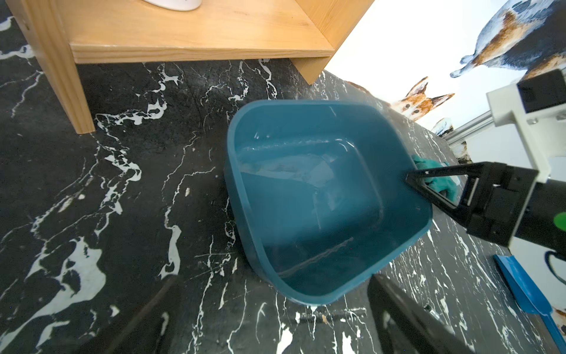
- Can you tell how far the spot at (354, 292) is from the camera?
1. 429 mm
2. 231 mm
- 2
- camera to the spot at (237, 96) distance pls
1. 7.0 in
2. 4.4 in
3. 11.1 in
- 3
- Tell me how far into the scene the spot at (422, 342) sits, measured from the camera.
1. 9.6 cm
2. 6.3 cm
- 2
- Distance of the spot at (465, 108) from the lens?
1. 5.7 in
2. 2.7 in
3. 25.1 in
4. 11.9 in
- 3
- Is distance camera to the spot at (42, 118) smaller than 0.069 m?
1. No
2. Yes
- 1
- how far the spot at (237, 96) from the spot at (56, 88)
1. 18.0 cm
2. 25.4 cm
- 1
